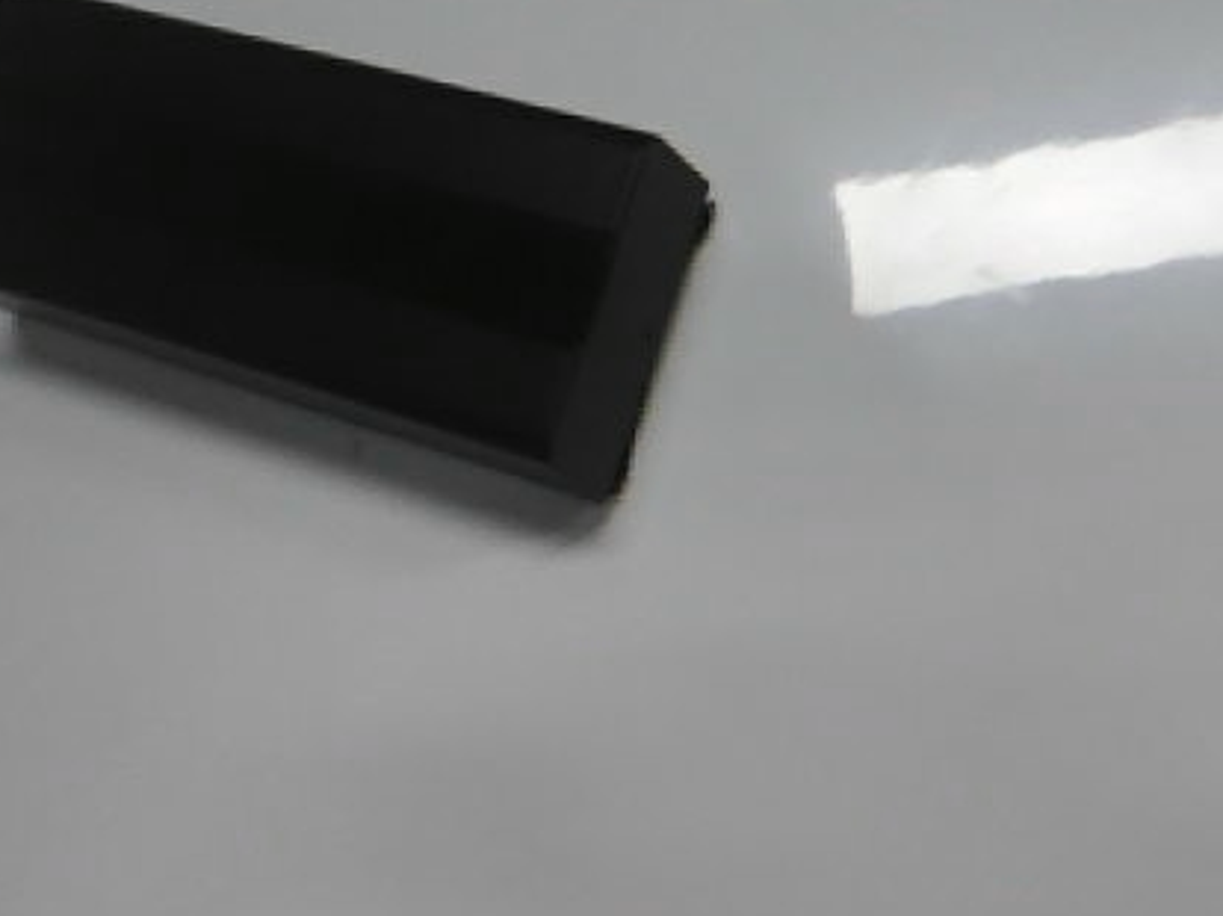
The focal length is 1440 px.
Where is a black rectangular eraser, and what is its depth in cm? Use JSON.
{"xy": [435, 261], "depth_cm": 22.0}
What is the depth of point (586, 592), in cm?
23.9
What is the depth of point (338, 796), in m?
0.246
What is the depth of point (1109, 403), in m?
0.220
